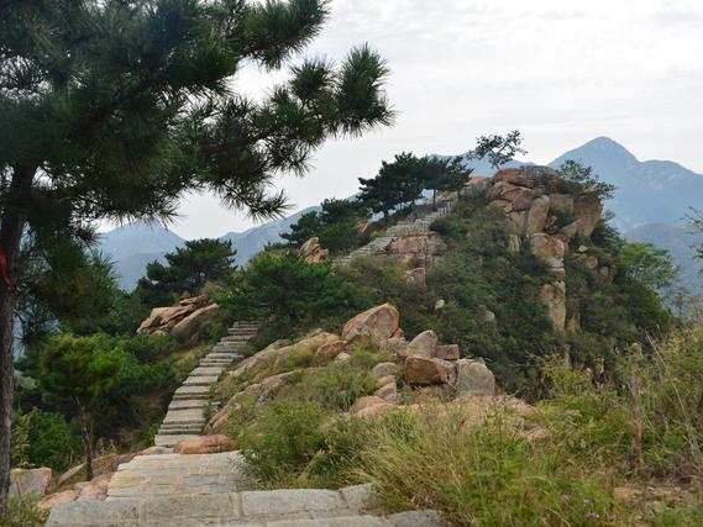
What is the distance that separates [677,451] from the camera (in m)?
2.93

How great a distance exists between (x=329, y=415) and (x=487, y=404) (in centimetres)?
188

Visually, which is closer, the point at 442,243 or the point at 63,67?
the point at 63,67

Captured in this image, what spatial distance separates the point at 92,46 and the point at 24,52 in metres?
0.72

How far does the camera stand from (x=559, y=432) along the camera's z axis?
10.9 feet

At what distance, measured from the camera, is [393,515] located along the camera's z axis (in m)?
3.00

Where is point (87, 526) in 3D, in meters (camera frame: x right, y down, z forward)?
(-1.37, 1.37, 3.12)

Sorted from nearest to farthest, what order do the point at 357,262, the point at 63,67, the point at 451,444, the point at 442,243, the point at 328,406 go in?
the point at 451,444 → the point at 63,67 → the point at 328,406 → the point at 357,262 → the point at 442,243

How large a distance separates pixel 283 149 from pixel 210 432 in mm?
5562

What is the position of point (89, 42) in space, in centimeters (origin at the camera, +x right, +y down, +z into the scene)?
(-155, -131, 356)

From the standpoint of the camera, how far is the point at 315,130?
542 cm

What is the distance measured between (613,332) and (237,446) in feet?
62.3

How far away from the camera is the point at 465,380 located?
9.04 metres

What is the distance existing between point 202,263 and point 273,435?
1726 centimetres

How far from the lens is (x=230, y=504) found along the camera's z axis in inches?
136

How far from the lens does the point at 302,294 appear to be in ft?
47.4

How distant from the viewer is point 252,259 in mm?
17033

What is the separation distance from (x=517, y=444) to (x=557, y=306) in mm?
19609

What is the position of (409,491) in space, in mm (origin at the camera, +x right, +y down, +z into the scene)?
(317, 1246, 3235)

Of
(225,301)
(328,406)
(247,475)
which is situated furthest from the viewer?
(225,301)

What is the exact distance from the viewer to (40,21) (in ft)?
12.0

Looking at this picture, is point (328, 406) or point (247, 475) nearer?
point (247, 475)
